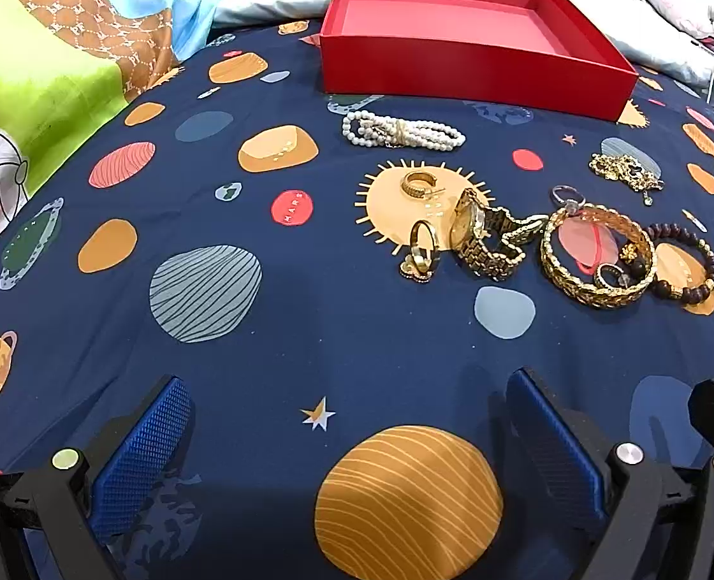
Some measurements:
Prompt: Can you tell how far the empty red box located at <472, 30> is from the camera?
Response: 31.1 centimetres

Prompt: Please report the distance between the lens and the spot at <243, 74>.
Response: 29.1 centimetres

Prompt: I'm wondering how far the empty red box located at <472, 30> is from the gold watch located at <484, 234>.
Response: 27.6 centimetres

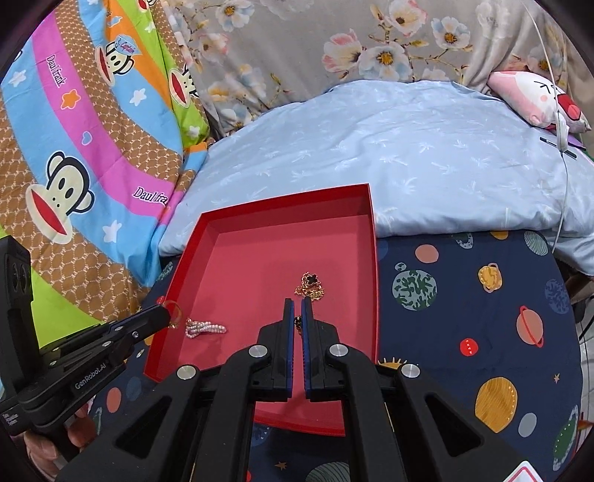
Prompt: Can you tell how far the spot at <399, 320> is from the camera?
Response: 20.5 centimetres

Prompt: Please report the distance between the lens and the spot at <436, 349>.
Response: 17.0 centimetres

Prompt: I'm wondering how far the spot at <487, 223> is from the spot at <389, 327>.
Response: 18.9 centimetres

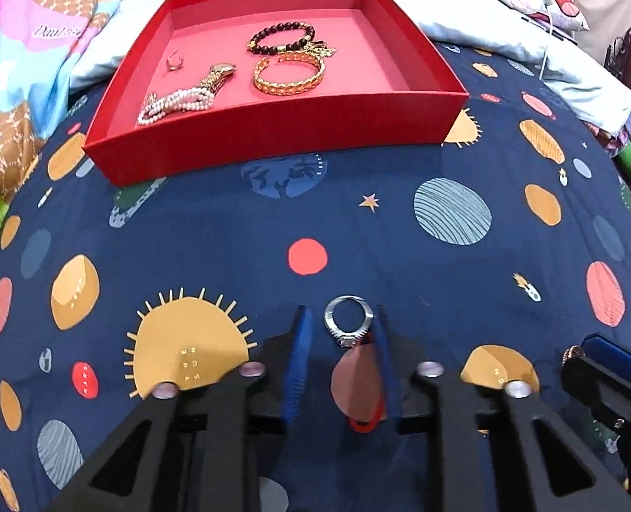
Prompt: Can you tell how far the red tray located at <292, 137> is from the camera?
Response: 16.0 centimetres

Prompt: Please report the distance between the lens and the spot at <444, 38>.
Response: 28.3 centimetres

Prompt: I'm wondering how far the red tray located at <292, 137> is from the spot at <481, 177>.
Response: 12.5 centimetres

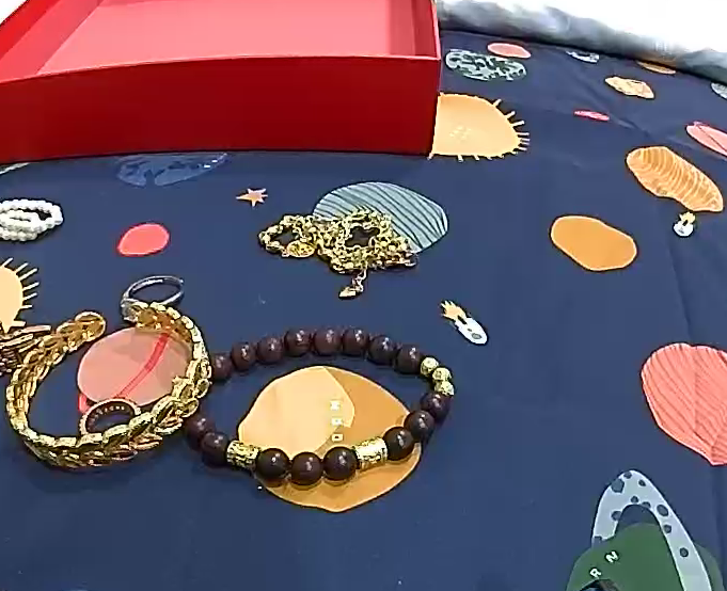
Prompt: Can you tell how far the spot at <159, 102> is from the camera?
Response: 27.1 centimetres

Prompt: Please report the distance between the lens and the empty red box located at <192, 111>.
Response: 27.5 centimetres

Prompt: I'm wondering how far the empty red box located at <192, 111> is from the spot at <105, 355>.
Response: 13.2 centimetres

